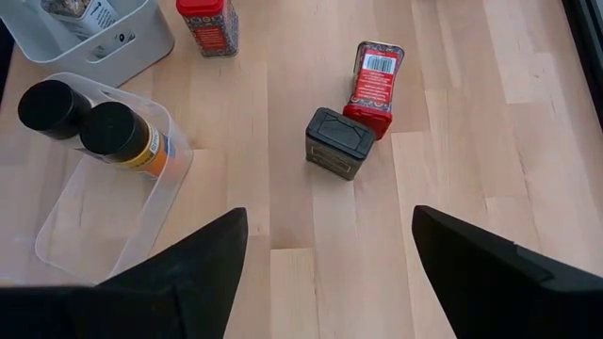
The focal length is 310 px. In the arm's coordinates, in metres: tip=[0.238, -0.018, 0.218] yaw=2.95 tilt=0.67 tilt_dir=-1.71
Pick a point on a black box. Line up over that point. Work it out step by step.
Black box: at (340, 139)
Where the gripper would land: (318, 250)
Offset right in the picture ≈ 0.019 m
Offset up in the picture ≈ 0.090 m
Picture right, in the arm's axes = (cos(yaw), sin(yaw)) = (cos(2.95), sin(2.95)) = (-0.982, 0.190)
Picture up, in the arm's axes = (-sin(yaw), cos(yaw)) = (-0.190, -0.982)
Move = offset right × picture right + offset up × picture up = 0.019 × (-0.982, 0.190) + 0.090 × (-0.190, -0.982) = (-0.036, -0.085) m
Target = tip + move = (0.238, -0.018) + (-0.036, -0.085) = (0.202, -0.103) m
Distance to move = √((-0.036)² + (-0.085)²) = 0.092 m
Lined up to begin with (within 0.02 m)? 0.092 ≥ 0.02, so no
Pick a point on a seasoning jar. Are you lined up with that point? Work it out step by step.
Seasoning jar: at (210, 17)
Where the gripper would land: (318, 250)
Offset right in the picture ≈ -0.110 m
Offset up in the picture ≈ 0.229 m
Picture right, in the arm's axes = (cos(yaw), sin(yaw)) = (cos(2.95), sin(2.95)) = (-0.982, 0.190)
Picture up, in the arm's axes = (-sin(yaw), cos(yaw)) = (-0.190, -0.982)
Move = offset right × picture right + offset up × picture up = -0.110 × (-0.982, 0.190) + 0.229 × (-0.190, -0.982) = (0.065, -0.246) m
Target = tip + move = (0.238, -0.018) + (0.065, -0.246) = (0.303, -0.264) m
Distance to move = √(0.065² + (-0.246)²) = 0.254 m
Lined up (within 0.02 m)? 0.254 ≥ 0.02, so no
